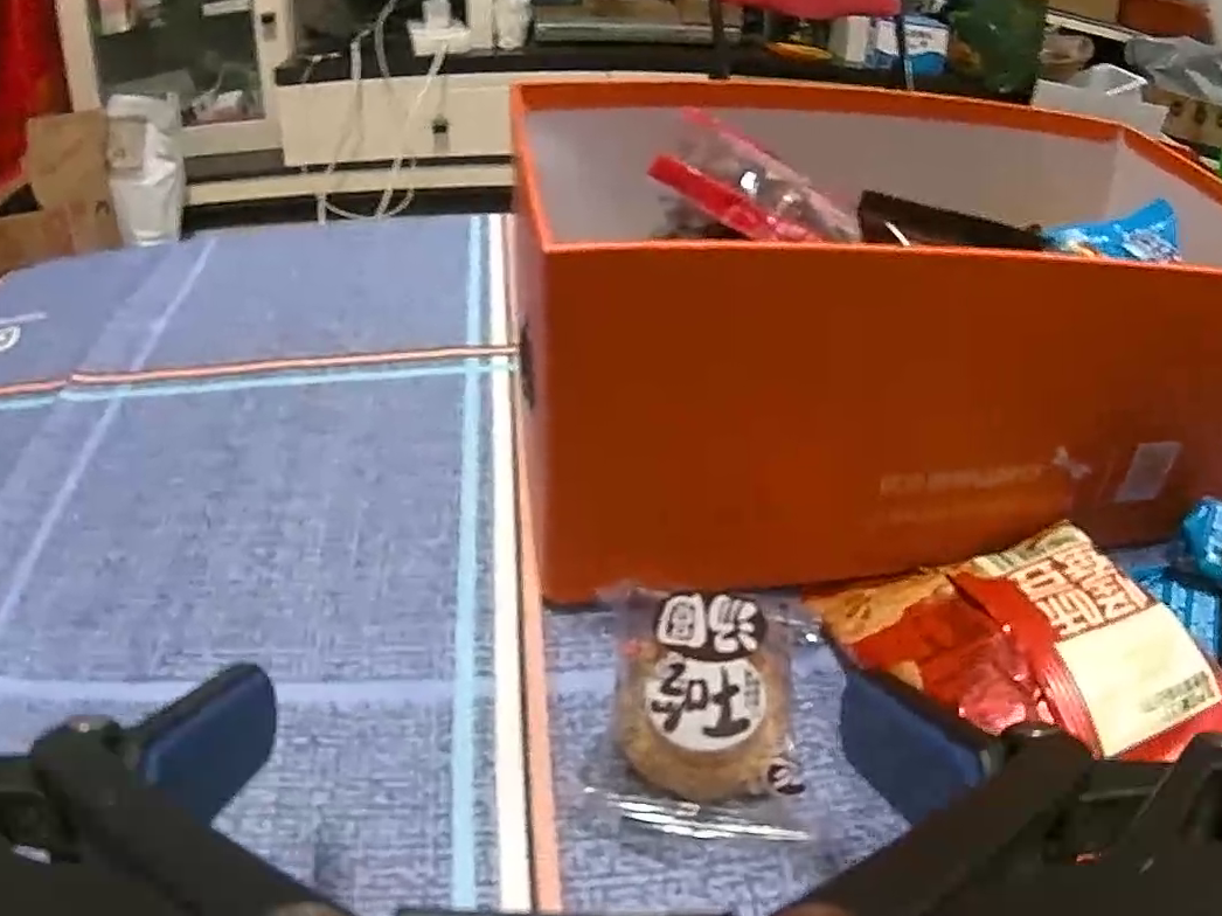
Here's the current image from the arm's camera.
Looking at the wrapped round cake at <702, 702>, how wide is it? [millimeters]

roughly 39 millimeters

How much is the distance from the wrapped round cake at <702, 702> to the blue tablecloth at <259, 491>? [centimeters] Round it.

Estimated: 17 centimeters.

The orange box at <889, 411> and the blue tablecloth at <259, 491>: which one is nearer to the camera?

The nearer one is the orange box.

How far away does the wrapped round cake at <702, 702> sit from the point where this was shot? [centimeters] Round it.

Somewhere near 18 centimeters.

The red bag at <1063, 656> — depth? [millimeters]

The red bag at <1063, 656> sits about 172 millimeters away.

